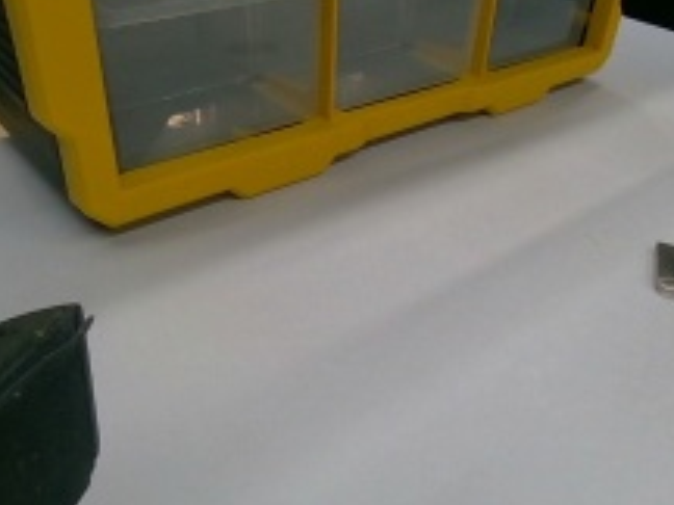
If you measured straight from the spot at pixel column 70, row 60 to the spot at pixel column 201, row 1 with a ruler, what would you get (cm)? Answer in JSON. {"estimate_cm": 5.8}
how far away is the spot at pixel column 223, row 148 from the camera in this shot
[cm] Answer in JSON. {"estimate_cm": 32.5}
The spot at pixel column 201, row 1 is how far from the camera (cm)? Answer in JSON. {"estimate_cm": 27.4}
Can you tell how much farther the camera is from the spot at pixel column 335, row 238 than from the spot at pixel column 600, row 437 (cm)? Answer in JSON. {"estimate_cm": 9.2}
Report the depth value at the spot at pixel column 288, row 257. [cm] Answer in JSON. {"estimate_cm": 29.8}
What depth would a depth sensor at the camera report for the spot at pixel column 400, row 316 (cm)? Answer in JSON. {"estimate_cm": 26.7}
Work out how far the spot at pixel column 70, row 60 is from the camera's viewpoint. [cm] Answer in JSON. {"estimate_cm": 24.9}
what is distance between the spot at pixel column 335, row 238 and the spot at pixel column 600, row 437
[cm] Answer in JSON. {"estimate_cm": 14.4}
